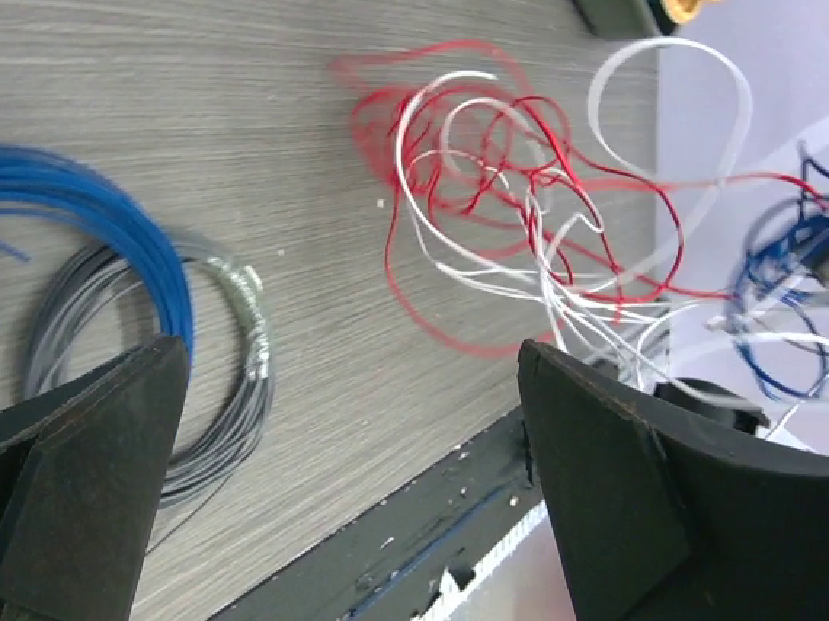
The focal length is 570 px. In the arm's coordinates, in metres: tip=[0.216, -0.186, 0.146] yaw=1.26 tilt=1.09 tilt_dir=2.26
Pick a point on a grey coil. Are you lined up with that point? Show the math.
Grey coil: at (93, 278)
Spot straight below the gripper: (129, 309)
Error right in the image ≈ -0.018 m
Error up in the image ≈ 0.013 m
Image right, in the arm's axes = (cos(yaw), sin(yaw)) = (cos(1.26), sin(1.26)) = (0.306, 0.952)
Image up, in the arm's axes = (-sin(yaw), cos(yaw)) = (-0.952, 0.306)
Move = error right × image right + error up × image up = -0.018 × (0.306, 0.952) + 0.013 × (-0.952, 0.306) = (-0.018, -0.013) m
Target = tip + move = (0.216, -0.186) + (-0.018, -0.013) = (0.198, -0.199) m
Distance to move = √((-0.018)² + (-0.013)²) = 0.022 m
Lined up (within 0.02 m)? 0.022 ≥ 0.02, so no
